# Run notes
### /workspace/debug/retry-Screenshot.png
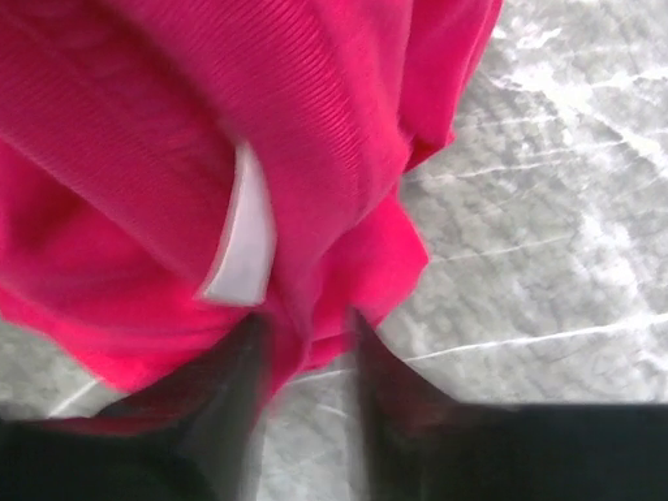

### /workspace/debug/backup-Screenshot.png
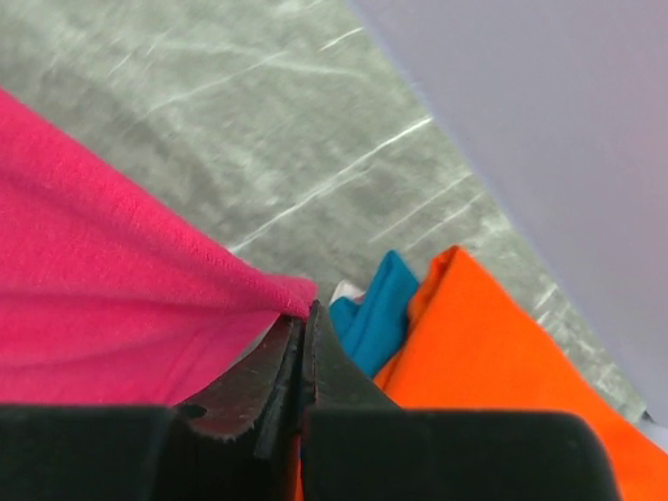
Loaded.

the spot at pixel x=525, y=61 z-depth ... 25.8 centimeters.
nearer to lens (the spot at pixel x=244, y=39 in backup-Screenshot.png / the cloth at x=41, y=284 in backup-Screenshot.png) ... The cloth at x=41, y=284 in backup-Screenshot.png.
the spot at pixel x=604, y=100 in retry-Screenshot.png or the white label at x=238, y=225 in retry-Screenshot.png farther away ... The spot at pixel x=604, y=100 in retry-Screenshot.png.
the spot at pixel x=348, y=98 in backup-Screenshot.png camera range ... 29.2 centimeters.
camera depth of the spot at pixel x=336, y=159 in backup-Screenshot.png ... 28.8 centimeters.
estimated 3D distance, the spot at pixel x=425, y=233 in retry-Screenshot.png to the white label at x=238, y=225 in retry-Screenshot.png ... 13.7 centimeters.
